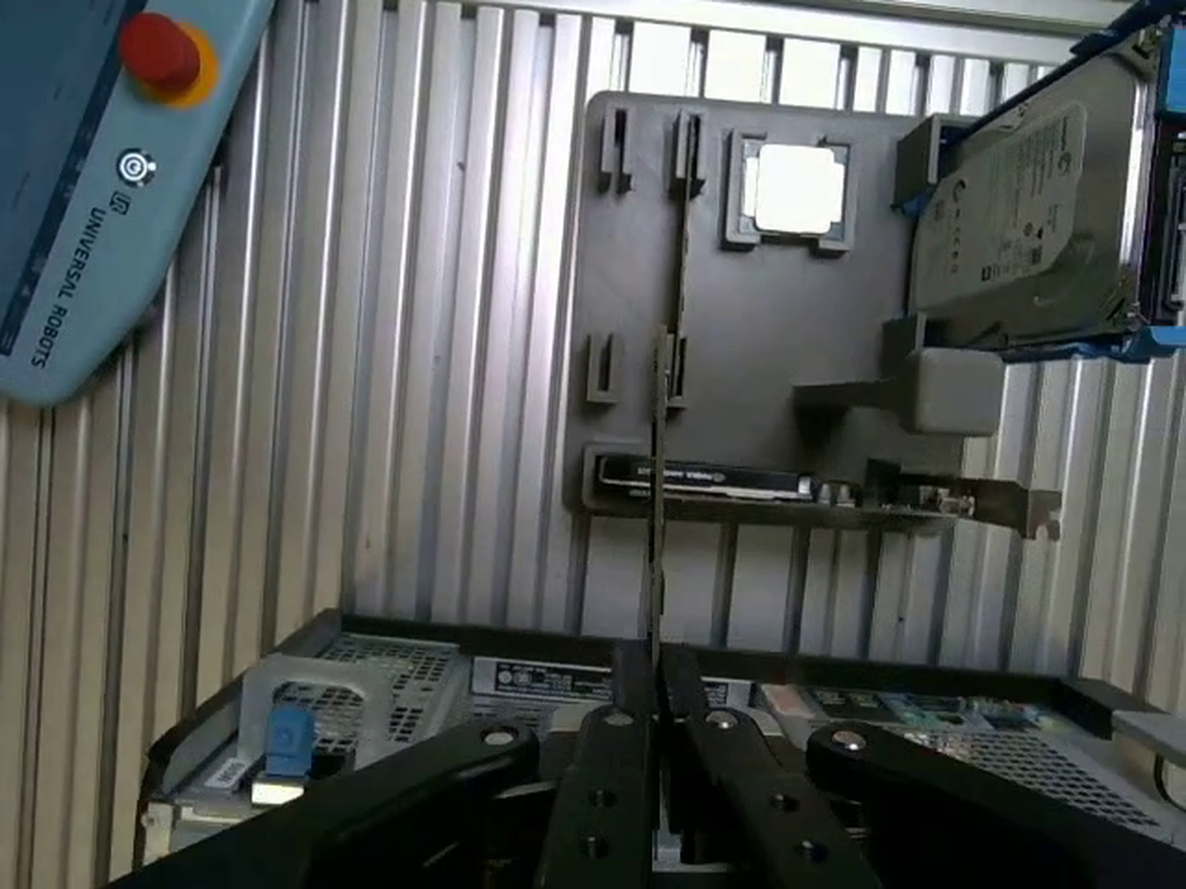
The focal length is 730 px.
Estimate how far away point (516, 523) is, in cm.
38.5
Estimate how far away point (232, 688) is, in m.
0.265
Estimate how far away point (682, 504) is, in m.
0.378
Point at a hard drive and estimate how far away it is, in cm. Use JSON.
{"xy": [1047, 236], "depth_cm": 26.9}
